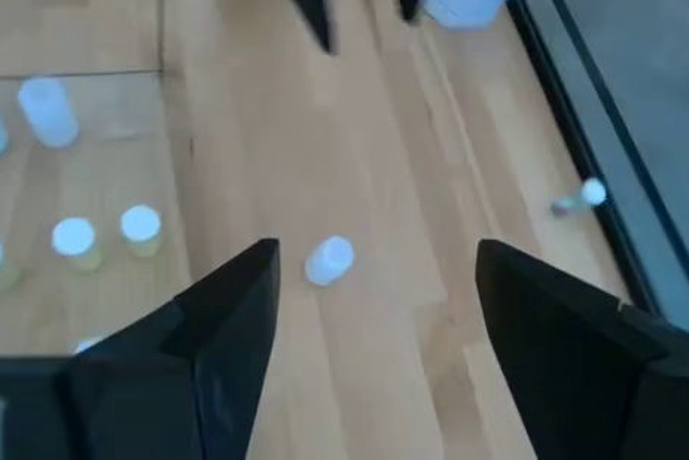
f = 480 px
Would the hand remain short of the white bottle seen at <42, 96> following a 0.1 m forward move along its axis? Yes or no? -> Yes.
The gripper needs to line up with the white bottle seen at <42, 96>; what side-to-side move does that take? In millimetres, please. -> 227 left
